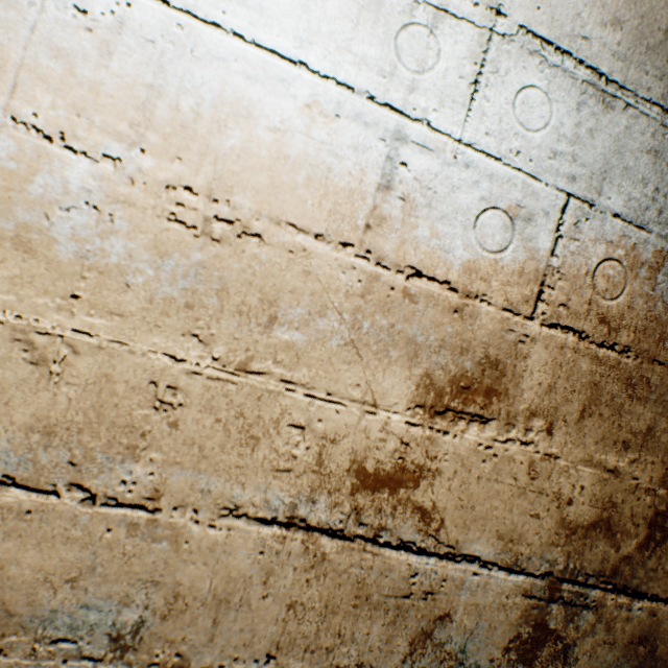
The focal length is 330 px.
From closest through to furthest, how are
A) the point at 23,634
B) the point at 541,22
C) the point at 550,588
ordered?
the point at 23,634 → the point at 541,22 → the point at 550,588

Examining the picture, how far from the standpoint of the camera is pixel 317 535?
76 cm

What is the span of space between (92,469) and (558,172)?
1.27m

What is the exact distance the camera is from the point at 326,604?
769 mm

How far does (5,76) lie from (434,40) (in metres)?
0.88

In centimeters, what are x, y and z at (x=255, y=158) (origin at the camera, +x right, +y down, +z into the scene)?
(-17, -37, 71)

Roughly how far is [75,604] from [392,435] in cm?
73

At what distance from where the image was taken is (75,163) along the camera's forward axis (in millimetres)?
643

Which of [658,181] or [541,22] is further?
[658,181]

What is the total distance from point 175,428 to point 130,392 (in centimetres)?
11

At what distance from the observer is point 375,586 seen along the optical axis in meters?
0.79

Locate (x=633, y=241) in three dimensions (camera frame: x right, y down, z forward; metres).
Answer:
(0.82, -0.25, 0.91)

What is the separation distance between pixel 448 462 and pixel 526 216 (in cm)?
65

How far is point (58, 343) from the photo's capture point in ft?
2.12

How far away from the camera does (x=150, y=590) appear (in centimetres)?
69

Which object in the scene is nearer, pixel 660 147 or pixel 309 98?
pixel 309 98

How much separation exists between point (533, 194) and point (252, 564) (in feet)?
3.62

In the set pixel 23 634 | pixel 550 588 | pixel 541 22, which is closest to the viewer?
pixel 23 634

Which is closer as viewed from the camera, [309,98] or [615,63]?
[309,98]

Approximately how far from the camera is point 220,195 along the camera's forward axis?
697mm

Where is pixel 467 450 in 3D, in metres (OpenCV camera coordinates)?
(0.33, 0.29, 0.83)

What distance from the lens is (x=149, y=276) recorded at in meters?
0.67

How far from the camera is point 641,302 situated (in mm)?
924
